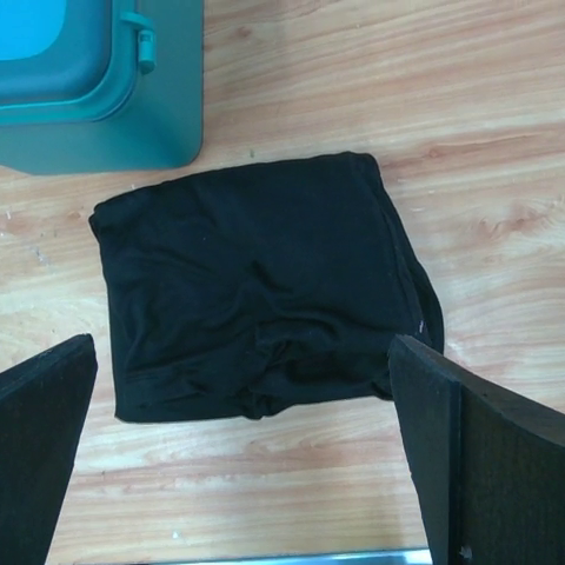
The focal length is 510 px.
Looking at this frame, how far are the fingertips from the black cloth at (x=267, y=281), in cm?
16.5 centimeters
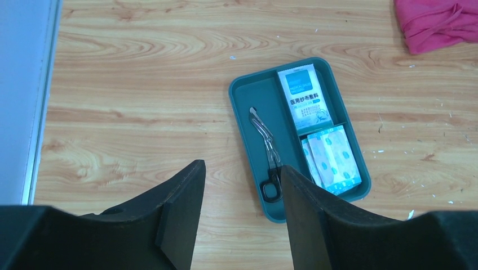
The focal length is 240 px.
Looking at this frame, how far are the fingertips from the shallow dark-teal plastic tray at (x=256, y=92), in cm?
24.9 centimeters
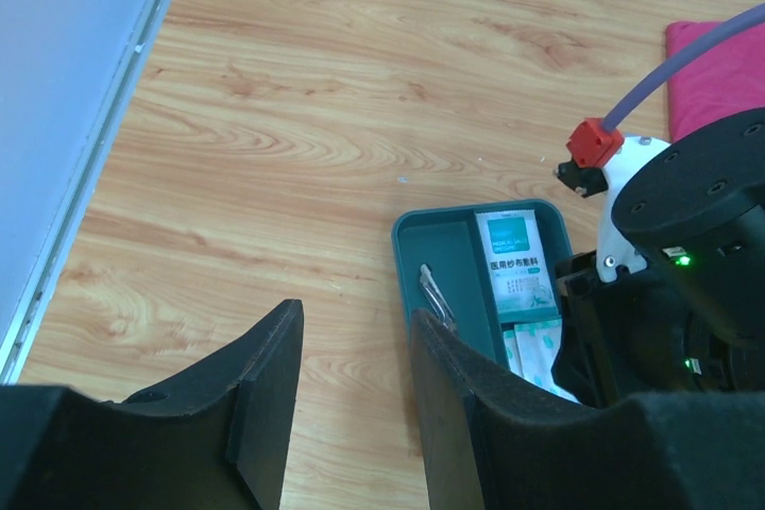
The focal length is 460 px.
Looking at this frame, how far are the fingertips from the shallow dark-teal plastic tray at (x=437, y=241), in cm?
29.1 centimeters
